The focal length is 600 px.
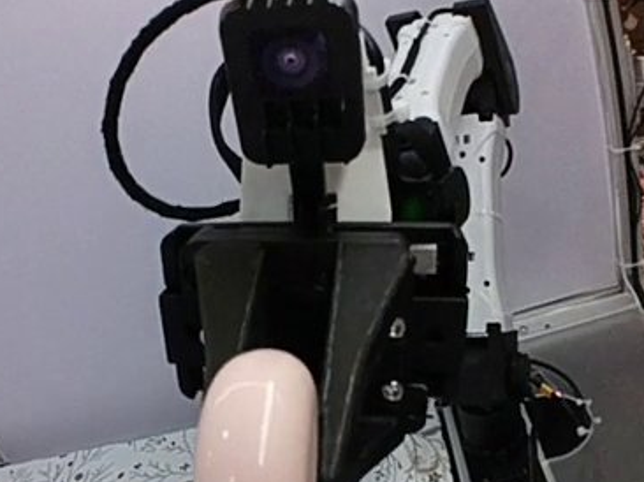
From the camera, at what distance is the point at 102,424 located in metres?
0.831

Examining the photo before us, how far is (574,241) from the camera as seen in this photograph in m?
0.720

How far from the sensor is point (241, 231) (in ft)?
0.619

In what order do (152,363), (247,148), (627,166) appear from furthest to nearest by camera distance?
(152,363), (627,166), (247,148)

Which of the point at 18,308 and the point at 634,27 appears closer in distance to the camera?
the point at 634,27

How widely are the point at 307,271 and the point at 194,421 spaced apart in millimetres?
720

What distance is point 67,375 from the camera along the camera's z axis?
0.796 metres

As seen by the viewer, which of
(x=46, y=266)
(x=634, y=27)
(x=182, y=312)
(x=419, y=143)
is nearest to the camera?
(x=182, y=312)

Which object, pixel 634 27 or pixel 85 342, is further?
pixel 85 342

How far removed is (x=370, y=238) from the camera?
6.91 inches

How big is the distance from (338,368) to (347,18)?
0.277 feet

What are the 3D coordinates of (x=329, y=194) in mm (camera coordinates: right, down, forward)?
(2, -15, 187)

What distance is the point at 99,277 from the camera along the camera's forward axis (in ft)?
2.423

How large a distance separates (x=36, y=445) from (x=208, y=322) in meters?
0.878

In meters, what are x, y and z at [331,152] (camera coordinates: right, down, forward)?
(0.003, -0.025, 0.165)

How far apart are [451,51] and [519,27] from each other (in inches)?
9.26

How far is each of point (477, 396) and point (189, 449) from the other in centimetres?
40.0

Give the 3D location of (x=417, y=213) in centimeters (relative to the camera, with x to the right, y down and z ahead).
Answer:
(4.9, -1.4, 30.4)

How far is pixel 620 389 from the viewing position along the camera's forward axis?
58.0 cm

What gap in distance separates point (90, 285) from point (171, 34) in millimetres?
338

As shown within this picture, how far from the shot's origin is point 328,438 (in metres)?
0.120

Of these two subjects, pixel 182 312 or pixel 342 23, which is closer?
pixel 342 23

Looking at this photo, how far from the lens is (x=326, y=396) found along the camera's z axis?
12.9 centimetres
